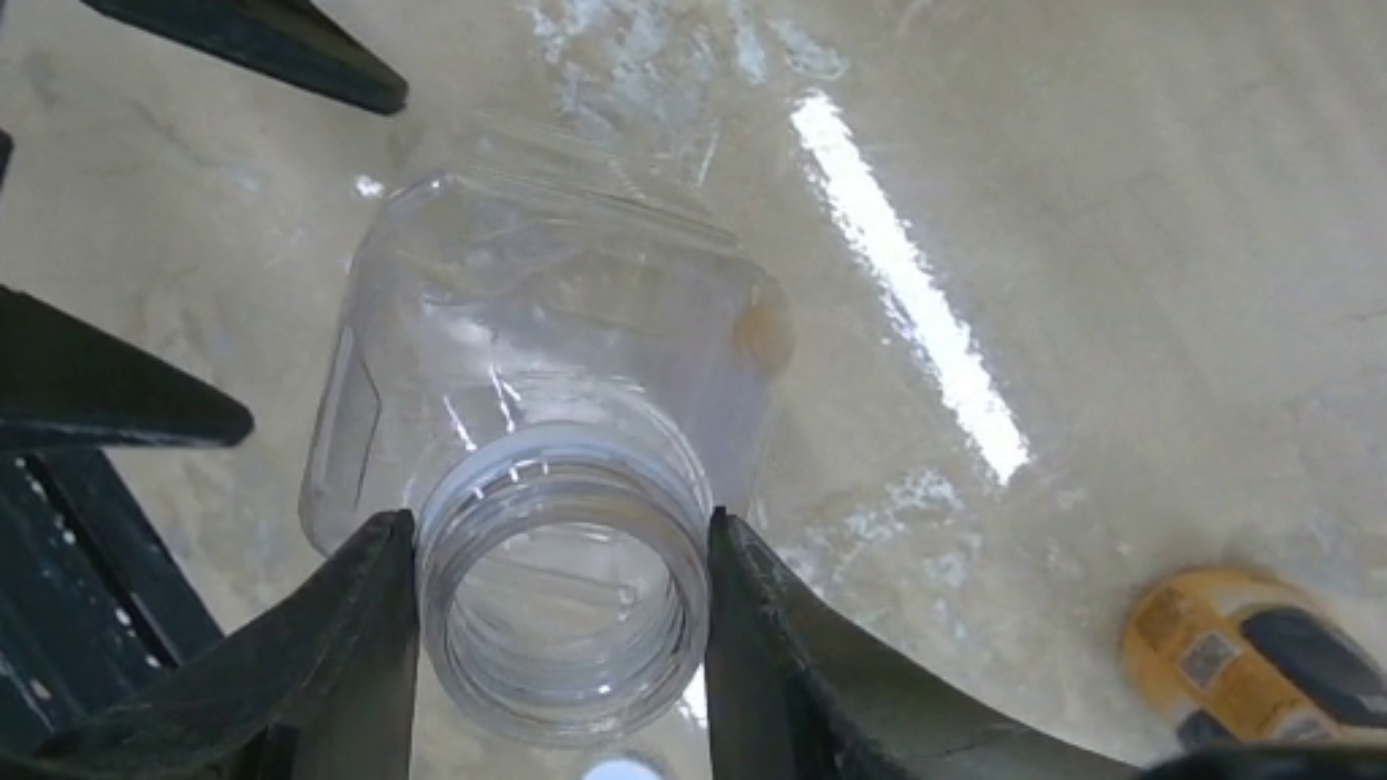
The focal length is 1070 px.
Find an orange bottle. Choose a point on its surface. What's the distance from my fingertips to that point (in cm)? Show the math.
Where the fingertips would meet: at (564, 537), depth ≈ 14.9 cm
Orange bottle: at (1244, 664), depth ≈ 32.3 cm
Ahead = object depth − fingertip depth = 32.3 − 14.9 = 17.4 cm
Right of the fingertips ≈ 20.7 cm
Down from the fingertips ≈ 6.0 cm
Straight-line distance = √(ahead² + right² + down²) = √(17.4² + 20.7² + 6.0²) = 27.7 cm
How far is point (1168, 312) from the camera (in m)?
0.378
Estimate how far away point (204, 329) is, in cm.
43.8
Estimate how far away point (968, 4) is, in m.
0.370
